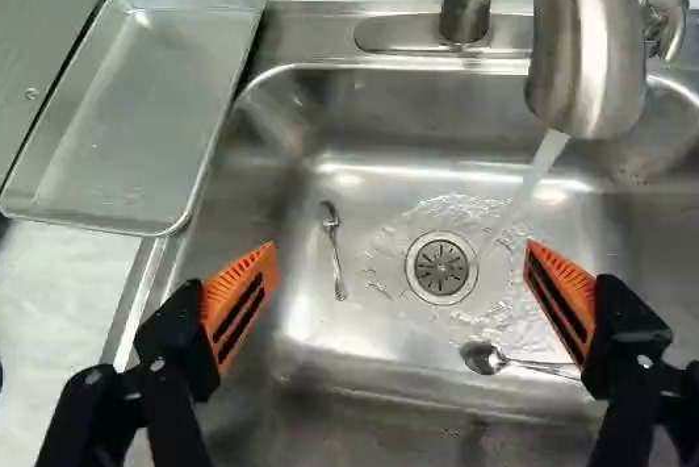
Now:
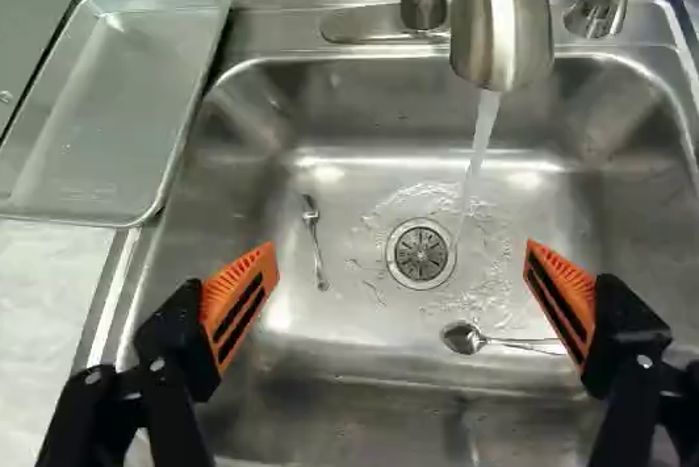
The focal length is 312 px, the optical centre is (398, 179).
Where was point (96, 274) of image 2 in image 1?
[121, 281]
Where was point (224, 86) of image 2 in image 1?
[254, 91]
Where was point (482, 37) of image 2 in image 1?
[568, 78]
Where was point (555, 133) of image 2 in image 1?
[589, 152]
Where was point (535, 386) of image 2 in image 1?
[556, 411]
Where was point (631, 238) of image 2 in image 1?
[668, 269]
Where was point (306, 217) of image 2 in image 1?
[326, 225]
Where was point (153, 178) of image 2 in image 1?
[181, 185]
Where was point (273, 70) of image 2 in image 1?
[304, 76]
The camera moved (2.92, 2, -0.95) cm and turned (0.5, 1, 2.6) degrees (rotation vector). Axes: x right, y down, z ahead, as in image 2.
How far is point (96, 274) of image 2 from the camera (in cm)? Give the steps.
Same point in image 1: (121, 281)
Lens distortion: small
Without the rotation = (121, 281) rotated by (-0.5, -1, -2.6) degrees = (115, 298)
Parallax in y = 298 - 274 = 24 px
Pixels from centre = 298 - 179 = 119 px
Depth = (focal length * move down - pixels from centre * move ahead) / parallax = (312 * 2 - 119 * (-0.95)) / 24 = (624 - (-113.05)) / 24 = 737.05 / 24 = 30.7 cm
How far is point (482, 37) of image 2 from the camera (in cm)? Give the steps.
Same point in image 1: (568, 78)
Lens distortion: small
Without the rotation = (568, 78) rotated by (-0.5, -1, -2.6) degrees = (556, 75)
Parallax in x = 556 - 482 = 74 px
Pixels from centre = 556 - 398 = 158 px
Depth = (focal length * move right - pixels from centre * move ahead) / parallax = (312 * 2.92 - 158 * (-0.95)) / 74 = (911.04 - (-150.1)) / 74 = 1061.14 / 74 = 14.3 cm
